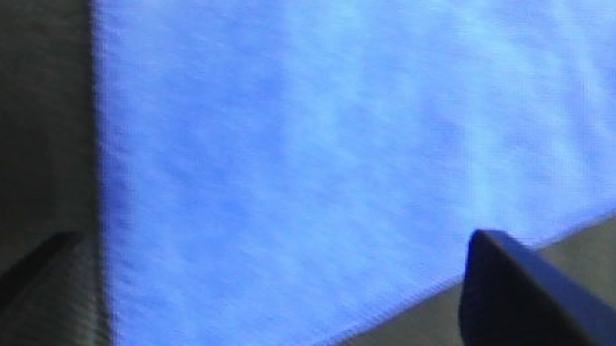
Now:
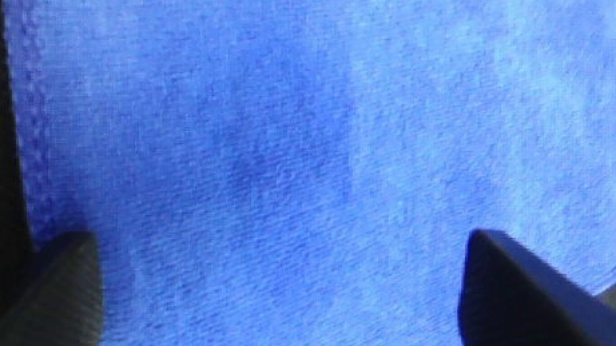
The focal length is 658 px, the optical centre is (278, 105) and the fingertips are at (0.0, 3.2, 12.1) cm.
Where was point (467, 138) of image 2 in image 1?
[439, 84]
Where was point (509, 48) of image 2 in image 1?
[472, 14]
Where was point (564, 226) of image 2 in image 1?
[518, 175]
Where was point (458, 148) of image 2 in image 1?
[432, 93]
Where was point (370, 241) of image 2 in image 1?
[360, 161]
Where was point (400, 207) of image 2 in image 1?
[384, 136]
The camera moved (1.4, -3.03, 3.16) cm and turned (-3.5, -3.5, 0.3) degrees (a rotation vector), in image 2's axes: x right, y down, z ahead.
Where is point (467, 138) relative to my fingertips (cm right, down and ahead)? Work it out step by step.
Same point in image 1: (439, 84)
Lens distortion: small
Without the rotation = (439, 84) rotated by (3.5, 3.5, -0.3) degrees = (483, 42)
Shift in y = 42 − 138 = -96 px
Pixels from centre = 42 − 105 = -63 px
Depth = (focal length × move down − pixels from centre × move ahead) / shift = (658 × (-3.03) − (-63) × 3.16) / (-96) = (-1993.74 − (-199.08)) / (-96) = -1794.66 / (-96) = 18.7 cm
Right of the camera = (x − centre x) × depth / focal length = (467 − 278) × 18.7 / 658 = 5.4 cm
Down from the camera = (y − centre y) × depth / focal length = (138 − 105) × 18.7 / 658 = 0.9 cm
Offset = (right, down, depth) − fingertips = (5.4, 0.9, 18.7) − (0.0, 3.2, 12.1) = (5.4, -2.3, 6.6) cm
Between the fingers? no
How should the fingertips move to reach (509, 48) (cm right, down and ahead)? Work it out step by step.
Same point in image 1: (472, 14)
Lens distortion: small
Without the rotation = (472, 14) rotated by (3.5, 3.5, -0.3) degrees = (518, -31)
Shift in y = -31 − 48 = -79 px
Pixels from centre = -31 − 105 = -136 px
Depth = (focal length × move down − pixels from centre × move ahead) / shift = (658 × (-3.03) − (-136) × 3.16) / (-79) = (-1993.74 − (-429.76)) / (-79) = -1563.98 / (-79) = 19.8 cm
Right of the camera = (x − centre x) × depth / focal length = (509 − 278) × 19.8 / 658 = 7.0 cm
Down from the camera = (y − centre y) × depth / focal length = (48 − 105) × 19.8 / 658 = -1.7 cm
Offset = (right, down, depth) − fingertips = (7.0, -1.7, 19.8) − (0.0, 3.2, 12.1) = (7.0, -4.9, 7.7) cm
Between the fingers? no
